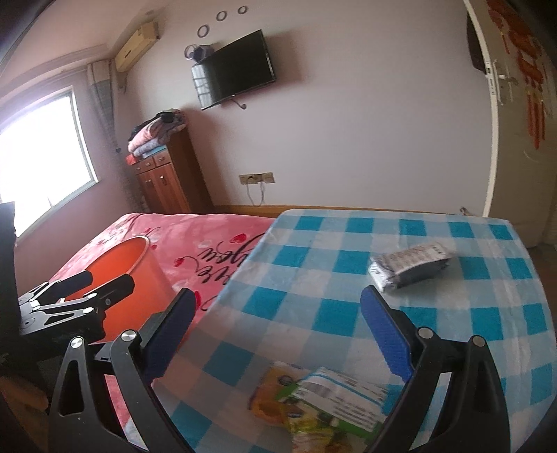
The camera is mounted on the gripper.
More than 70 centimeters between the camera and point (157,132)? Yes
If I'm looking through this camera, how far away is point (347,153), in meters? 1.322 meters
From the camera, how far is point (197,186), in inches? 79.5 inches
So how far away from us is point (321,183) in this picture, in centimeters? 154.6 centimeters
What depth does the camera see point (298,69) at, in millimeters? 1106 millimeters
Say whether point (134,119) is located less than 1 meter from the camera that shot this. No
